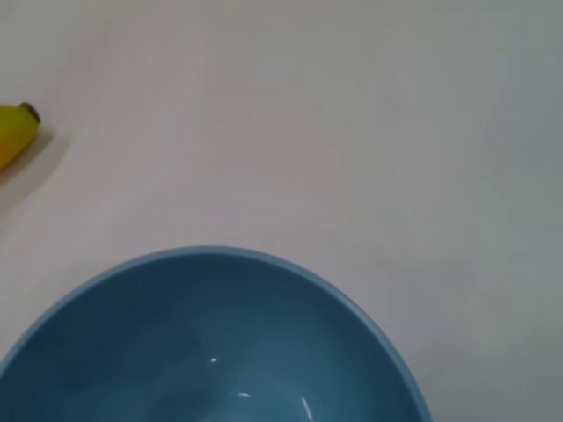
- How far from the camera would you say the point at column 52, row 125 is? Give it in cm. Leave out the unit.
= 28.5
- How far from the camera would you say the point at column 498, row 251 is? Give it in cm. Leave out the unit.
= 24.5
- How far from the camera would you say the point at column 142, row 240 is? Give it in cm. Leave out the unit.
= 25.1
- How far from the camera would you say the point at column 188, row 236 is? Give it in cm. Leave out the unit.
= 24.9
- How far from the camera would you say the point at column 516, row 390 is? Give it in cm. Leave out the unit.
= 21.9
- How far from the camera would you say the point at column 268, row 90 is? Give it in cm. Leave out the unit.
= 27.4
